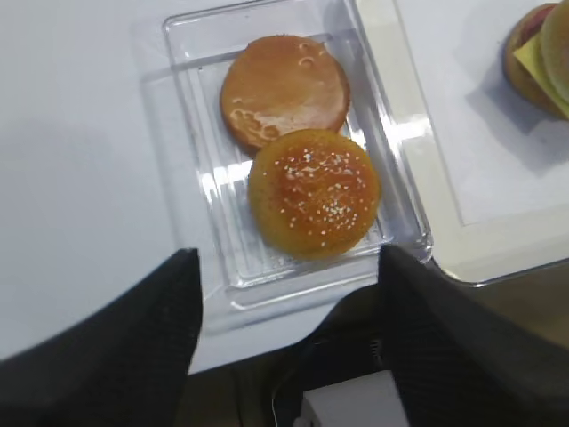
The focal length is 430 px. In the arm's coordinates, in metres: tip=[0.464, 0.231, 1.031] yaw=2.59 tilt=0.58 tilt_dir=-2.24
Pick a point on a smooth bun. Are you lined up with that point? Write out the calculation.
Smooth bun: at (284, 92)
Spot straight below the gripper: (263, 286)
Error right in the image ≈ 0.015 m
Error up in the image ≈ 0.140 m
Image right, in the arm's axes = (cos(yaw), sin(yaw)) = (cos(2.59), sin(2.59)) = (-0.852, 0.524)
Image up, in the arm's axes = (-sin(yaw), cos(yaw)) = (-0.524, -0.852)
Move = error right × image right + error up × image up = 0.015 × (-0.852, 0.524) + 0.140 × (-0.524, -0.852) = (-0.086, -0.111) m
Target = tip + move = (0.464, 0.231) + (-0.086, -0.111) = (0.378, 0.120) m
Distance to move = √((-0.086)² + (-0.111)²) = 0.140 m
Lined up (within 0.02 m)? 0.140 ≥ 0.02, so no
